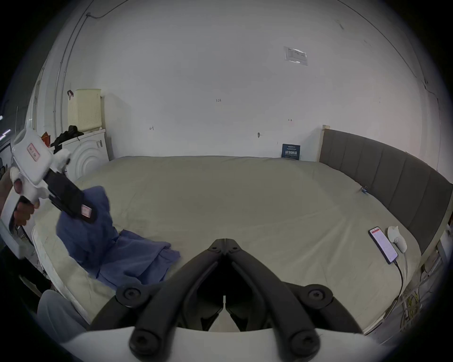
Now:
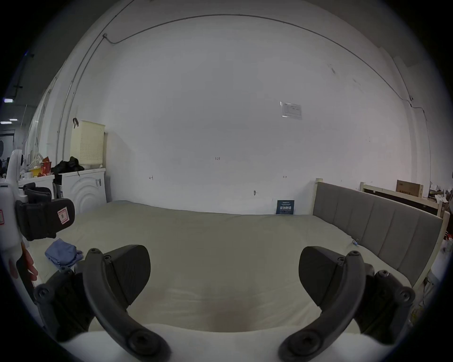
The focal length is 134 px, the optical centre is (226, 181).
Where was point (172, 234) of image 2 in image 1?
[172, 174]
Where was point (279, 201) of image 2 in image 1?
[284, 145]
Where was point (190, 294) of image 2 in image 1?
[185, 224]
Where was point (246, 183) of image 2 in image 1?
[249, 125]
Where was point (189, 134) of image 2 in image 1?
[188, 79]
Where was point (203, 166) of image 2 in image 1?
[203, 110]
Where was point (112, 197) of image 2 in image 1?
[115, 155]
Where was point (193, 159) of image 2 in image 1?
[193, 103]
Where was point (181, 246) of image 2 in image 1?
[181, 182]
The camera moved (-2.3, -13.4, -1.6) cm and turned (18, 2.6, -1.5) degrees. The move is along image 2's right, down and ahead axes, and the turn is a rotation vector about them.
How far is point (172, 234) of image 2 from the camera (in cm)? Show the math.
Match in image 1: (172, 174)
Lens distortion: too large to triangulate
Estimated depth ≈ 69.8 cm
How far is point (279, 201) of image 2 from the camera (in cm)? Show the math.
Match in image 1: (284, 145)
Lens distortion: too large to triangulate
Estimated depth ≈ 116.4 cm
